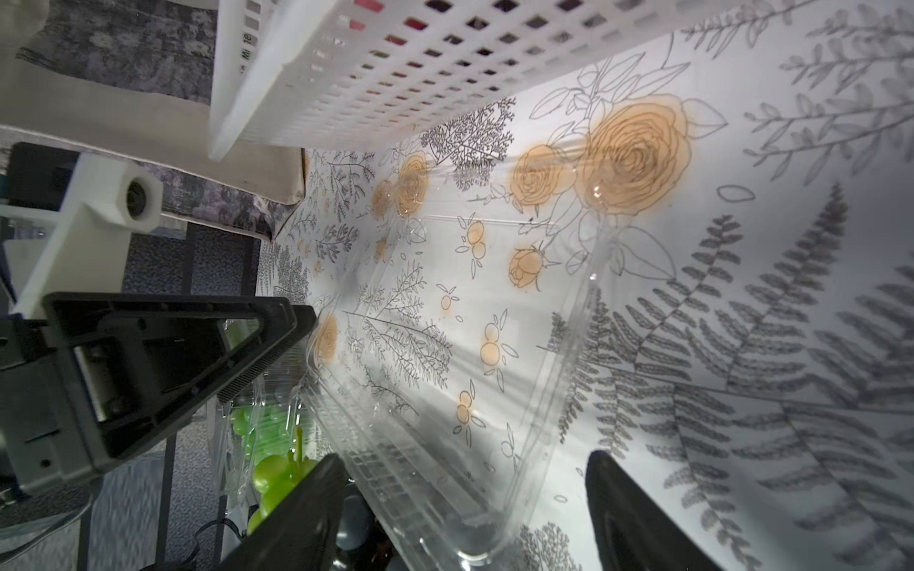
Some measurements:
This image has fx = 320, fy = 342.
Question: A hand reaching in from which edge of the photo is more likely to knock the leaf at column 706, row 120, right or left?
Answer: Right.

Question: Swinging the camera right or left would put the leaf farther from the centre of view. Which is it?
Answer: Left.

